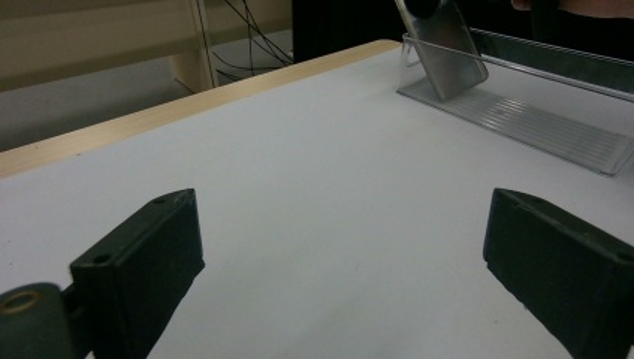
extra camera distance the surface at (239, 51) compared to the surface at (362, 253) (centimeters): 177.8
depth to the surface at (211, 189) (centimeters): 28.8
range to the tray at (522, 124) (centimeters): 36.6
